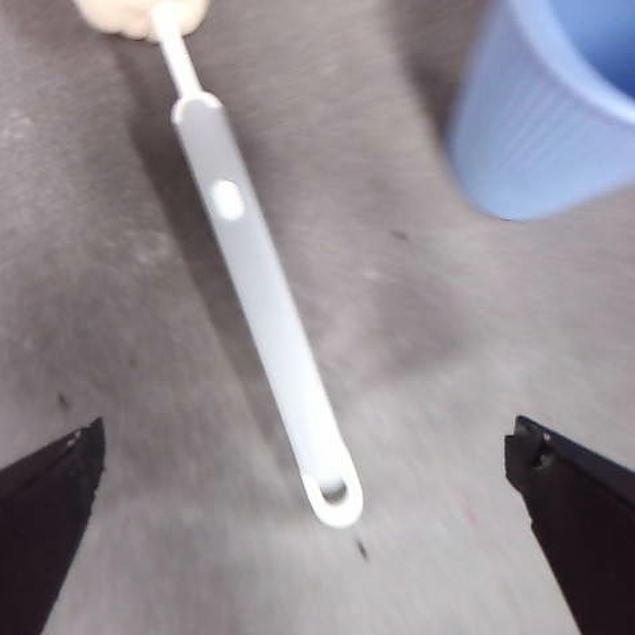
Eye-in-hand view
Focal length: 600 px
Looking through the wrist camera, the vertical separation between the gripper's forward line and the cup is 68 millimetres up.
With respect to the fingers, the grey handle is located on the left.
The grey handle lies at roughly 220 millimetres from the camera.
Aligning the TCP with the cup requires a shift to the right.
